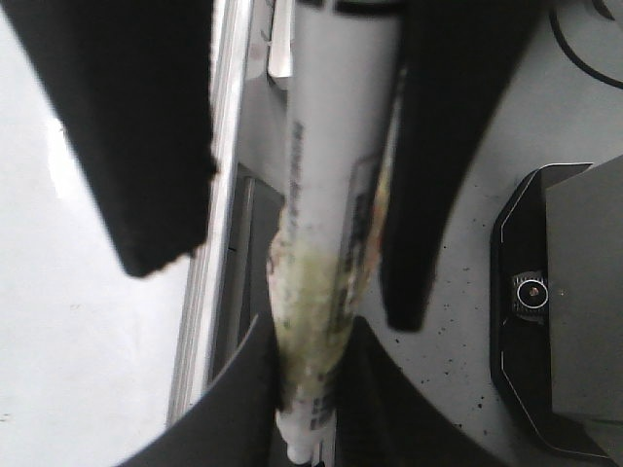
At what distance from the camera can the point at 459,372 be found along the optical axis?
100.8 centimetres

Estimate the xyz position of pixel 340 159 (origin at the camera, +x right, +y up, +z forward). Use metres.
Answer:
(0.004, 0.008, 0.065)

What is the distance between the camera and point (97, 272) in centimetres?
26.0

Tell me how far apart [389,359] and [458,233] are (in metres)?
1.059

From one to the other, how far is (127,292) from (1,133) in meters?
0.103

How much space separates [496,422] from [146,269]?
104.8cm

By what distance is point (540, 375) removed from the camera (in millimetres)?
846

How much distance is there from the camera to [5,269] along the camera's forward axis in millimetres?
238

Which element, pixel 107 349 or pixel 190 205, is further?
pixel 107 349

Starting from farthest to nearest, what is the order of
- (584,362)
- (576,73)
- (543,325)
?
(576,73) → (543,325) → (584,362)

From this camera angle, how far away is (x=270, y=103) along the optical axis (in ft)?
1.573

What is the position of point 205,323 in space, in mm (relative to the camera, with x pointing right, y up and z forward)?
(-62, -64, 281)

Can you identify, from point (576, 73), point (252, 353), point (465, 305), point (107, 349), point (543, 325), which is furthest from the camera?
point (576, 73)

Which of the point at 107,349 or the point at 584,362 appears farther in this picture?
the point at 584,362

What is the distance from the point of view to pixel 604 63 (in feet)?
3.750

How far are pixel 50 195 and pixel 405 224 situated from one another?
241mm

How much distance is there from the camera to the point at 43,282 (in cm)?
24.6

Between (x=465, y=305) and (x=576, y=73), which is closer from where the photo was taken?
(x=465, y=305)

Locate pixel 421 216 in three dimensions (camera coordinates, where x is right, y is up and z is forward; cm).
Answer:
(1.5, 0.0, 6.6)

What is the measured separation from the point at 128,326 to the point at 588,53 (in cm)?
125.4

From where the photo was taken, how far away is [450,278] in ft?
3.539

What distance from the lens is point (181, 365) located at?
0.272 m

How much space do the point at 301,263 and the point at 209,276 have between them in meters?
0.214
